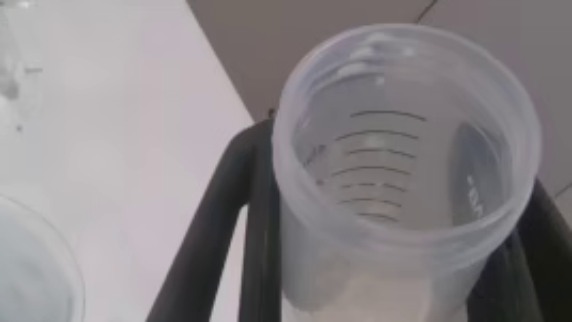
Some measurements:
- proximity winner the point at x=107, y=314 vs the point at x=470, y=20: The point at x=107, y=314.
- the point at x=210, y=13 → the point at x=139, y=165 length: 107.1 cm.
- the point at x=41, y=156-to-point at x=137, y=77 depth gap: 8.1 cm.
